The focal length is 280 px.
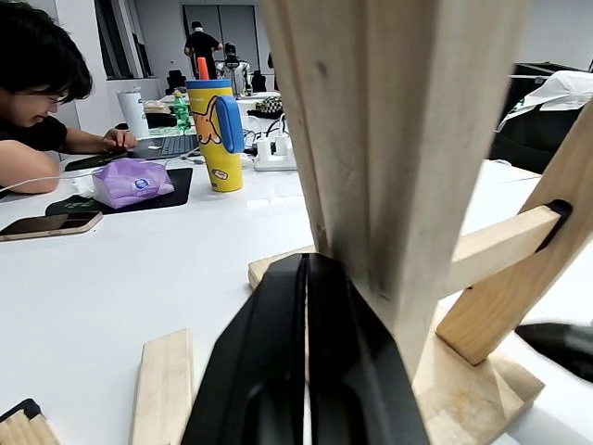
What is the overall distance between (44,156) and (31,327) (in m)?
0.573

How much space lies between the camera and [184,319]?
27.9 cm

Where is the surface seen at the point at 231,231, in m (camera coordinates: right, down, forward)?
(-0.113, -0.018, 0.442)

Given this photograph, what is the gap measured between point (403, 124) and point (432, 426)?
17.4 cm

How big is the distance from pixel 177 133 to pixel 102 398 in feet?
3.835

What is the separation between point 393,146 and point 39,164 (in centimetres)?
84.4

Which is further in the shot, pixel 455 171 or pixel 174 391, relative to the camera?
pixel 174 391

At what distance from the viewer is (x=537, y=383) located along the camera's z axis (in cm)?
19.1

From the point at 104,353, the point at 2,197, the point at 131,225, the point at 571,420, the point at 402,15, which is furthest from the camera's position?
the point at 2,197

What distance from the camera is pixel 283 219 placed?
0.473 m

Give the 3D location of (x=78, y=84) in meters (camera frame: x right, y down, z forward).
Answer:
(-0.510, -0.359, 0.636)

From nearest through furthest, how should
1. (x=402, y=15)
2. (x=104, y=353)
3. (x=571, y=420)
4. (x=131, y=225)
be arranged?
1. (x=402, y=15)
2. (x=571, y=420)
3. (x=104, y=353)
4. (x=131, y=225)

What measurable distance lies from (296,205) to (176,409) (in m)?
0.389

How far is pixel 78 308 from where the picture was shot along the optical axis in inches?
11.78

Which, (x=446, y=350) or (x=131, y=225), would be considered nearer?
(x=446, y=350)

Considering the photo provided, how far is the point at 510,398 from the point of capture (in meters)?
0.178

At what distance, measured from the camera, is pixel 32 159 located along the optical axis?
61.4 cm

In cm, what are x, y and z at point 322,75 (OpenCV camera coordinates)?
(0.4, -3.6, 6.0)

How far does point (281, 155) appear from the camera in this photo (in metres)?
0.722

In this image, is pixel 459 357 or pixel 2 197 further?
pixel 2 197

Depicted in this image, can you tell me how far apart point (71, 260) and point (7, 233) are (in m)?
0.167

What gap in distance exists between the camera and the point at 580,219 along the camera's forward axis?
0.130 meters

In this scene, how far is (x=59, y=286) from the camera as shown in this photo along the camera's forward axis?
0.331 metres
